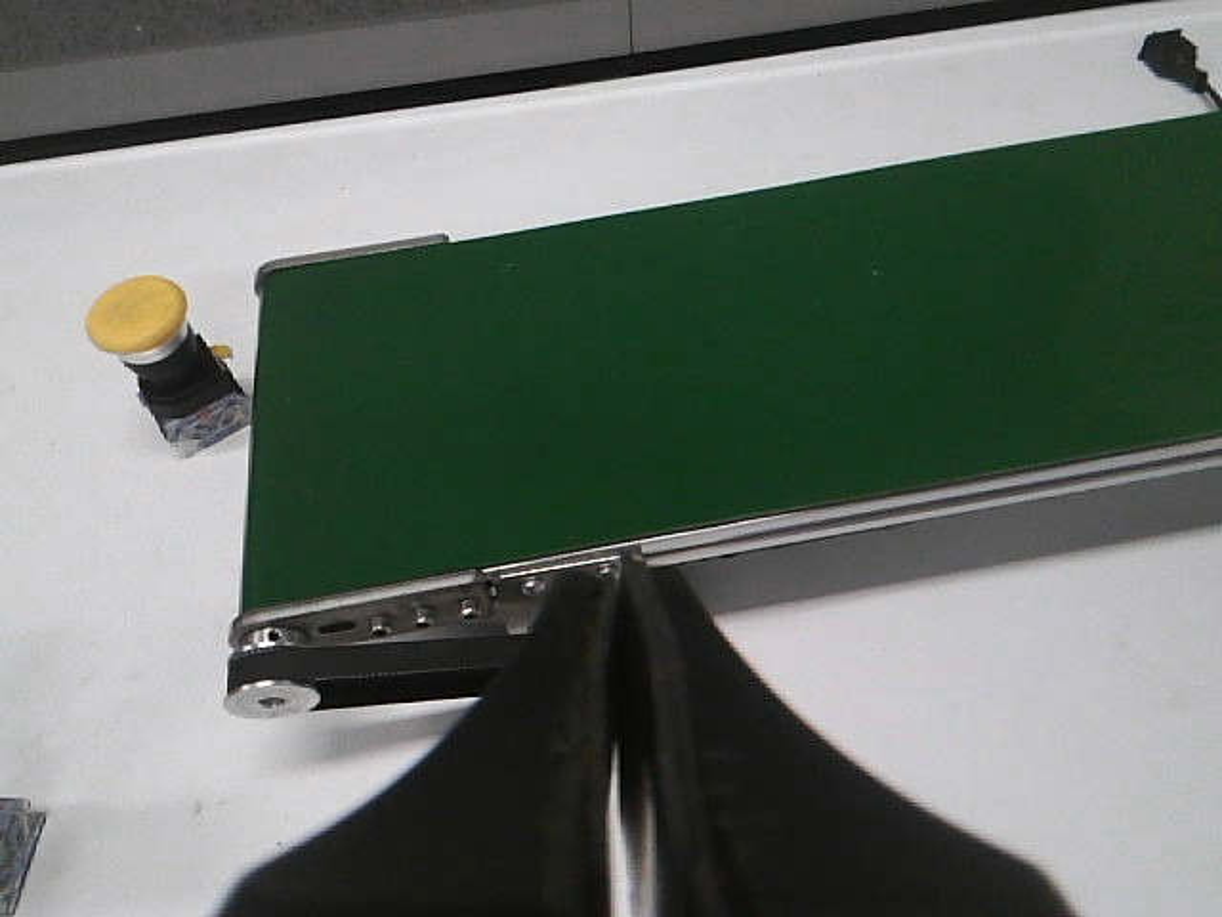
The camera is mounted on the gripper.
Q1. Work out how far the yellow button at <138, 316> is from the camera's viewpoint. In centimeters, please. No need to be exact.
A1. 37

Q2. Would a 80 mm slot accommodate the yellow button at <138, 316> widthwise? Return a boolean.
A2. true

